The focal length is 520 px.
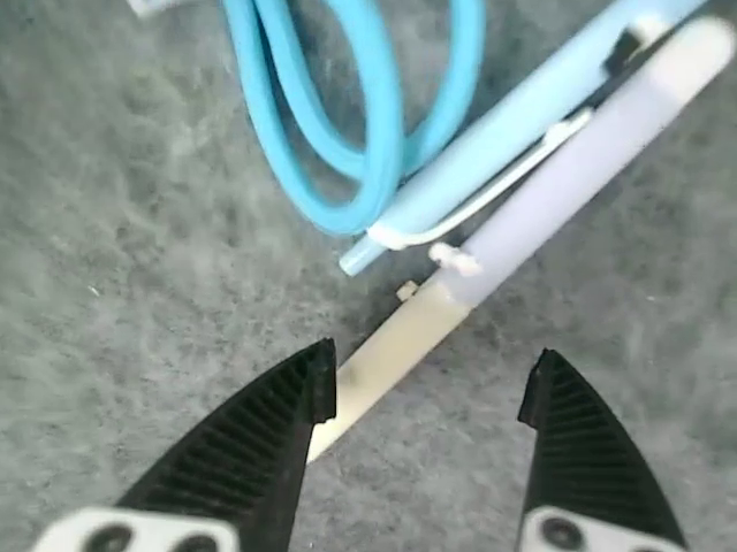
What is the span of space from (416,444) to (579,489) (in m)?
0.063

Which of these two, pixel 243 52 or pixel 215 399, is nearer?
pixel 243 52

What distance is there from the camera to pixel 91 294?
12.5 cm

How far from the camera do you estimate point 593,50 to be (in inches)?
3.85

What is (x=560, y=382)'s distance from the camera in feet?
0.366

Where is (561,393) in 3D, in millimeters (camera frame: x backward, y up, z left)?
(-108, -24, -38)

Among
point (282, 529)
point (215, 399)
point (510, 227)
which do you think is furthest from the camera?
point (215, 399)

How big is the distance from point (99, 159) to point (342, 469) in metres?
0.100

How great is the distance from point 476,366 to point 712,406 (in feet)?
0.208

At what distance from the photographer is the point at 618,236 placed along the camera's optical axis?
119 millimetres

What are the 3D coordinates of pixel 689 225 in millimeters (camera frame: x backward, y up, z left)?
(-118, 11, -70)

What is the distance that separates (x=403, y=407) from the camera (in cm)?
13.7

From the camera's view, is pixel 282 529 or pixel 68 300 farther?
pixel 68 300

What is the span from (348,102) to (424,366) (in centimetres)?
6.6

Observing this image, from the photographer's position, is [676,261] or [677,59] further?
[676,261]

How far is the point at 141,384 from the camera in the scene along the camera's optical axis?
13.5 centimetres

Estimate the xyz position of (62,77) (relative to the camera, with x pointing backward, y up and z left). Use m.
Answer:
(-0.107, 0.041, 0.065)

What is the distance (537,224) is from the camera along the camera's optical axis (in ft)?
0.363

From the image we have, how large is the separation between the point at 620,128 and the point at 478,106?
0.093 ft

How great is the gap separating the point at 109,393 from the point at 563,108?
129 millimetres

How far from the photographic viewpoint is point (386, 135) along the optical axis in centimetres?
8.0

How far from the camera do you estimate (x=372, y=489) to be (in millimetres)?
148

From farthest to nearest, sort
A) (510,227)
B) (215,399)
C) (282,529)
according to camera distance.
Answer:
(215,399) > (510,227) > (282,529)
